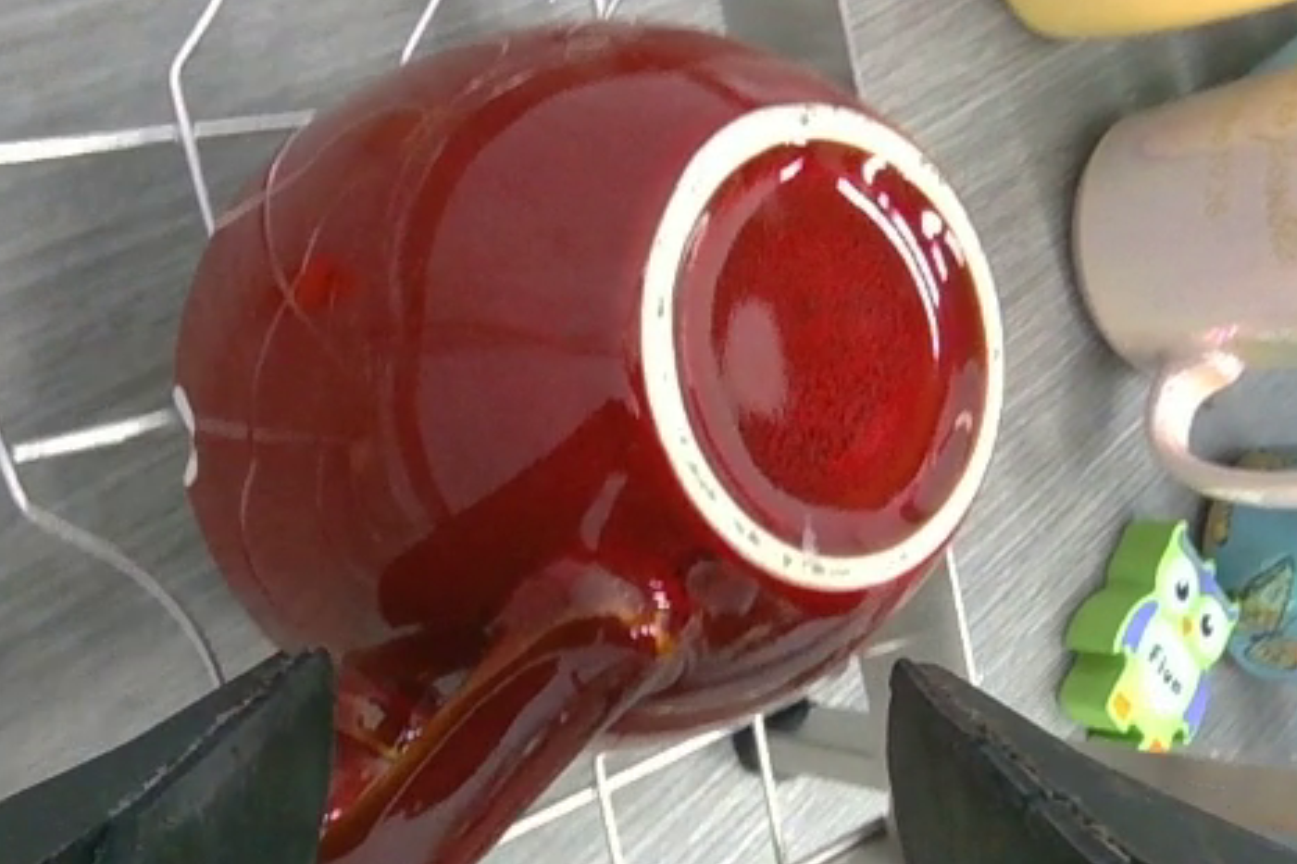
Imagine someone sliding the green owl block at (x=1153, y=618) over to the red mug. Right or left, in the image?
left
The red mug is fixed. To meet it, should the green owl block at (x=1153, y=618) go farther from the camera or closer to the camera? Reply with one of those two words.
closer
Is the red mug more than 0.13 m wide? Return a boolean.
false
To drag the green owl block at (x=1153, y=618) across to the red mug, does it go up or down in the image?
up
